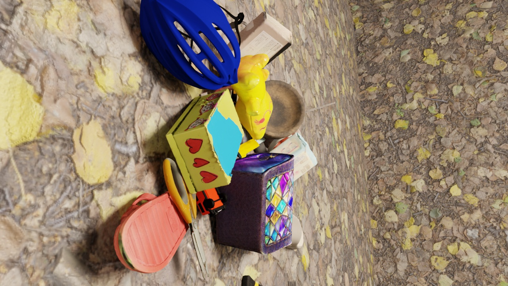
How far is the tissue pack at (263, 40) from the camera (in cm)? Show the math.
Edge pixels: (240, 56), (277, 21)
Actual span across the view ≈ 11.7 cm
Apparent span = √((277 - 240)² + (56 - 21)²) = 51 px
Focal length ≈ 360 px
Depth = focal length · actual span / apparent span = 360 · 11.7 / 51 = 82.6 cm
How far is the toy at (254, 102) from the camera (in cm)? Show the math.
Edge pixels: (248, 55), (256, 140)
Actual span across the view ≈ 19.6 cm
Apparent span = √((256 - 248)² + (140 - 55)²) = 85 px
Depth = focal length · actual span / apparent span = 360 · 19.6 / 85 = 83.0 cm
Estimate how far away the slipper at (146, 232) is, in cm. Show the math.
Edge pixels: (148, 193), (148, 273)
Actual span across the view ≈ 12.7 cm
Apparent span = 273 - 193 = 80 px
Depth = focal length · actual span / apparent span = 360 · 12.7 / 80 = 57.1 cm
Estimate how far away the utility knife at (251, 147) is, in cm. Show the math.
Edge pixels: (237, 157), (263, 138)
Actual span across the view ≈ 7.9 cm
Apparent span = √((263 - 237)² + (157 - 138)²) = 32 px
Depth = focal length · actual span / apparent span = 360 · 7.9 / 32 = 88.9 cm
